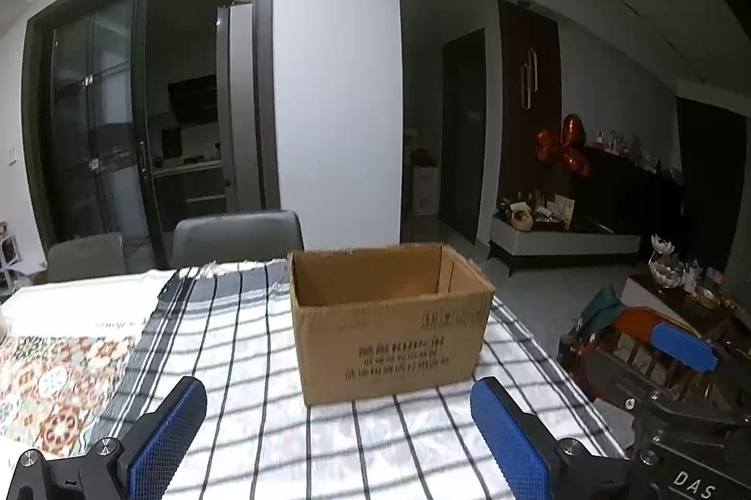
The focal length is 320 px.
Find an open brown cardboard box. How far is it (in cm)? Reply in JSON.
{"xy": [389, 322], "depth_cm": 33.8}
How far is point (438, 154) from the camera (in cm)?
344.8
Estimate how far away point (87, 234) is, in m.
1.50
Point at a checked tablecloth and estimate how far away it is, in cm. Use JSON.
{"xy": [290, 481], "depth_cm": 29.6}
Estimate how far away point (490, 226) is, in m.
2.58
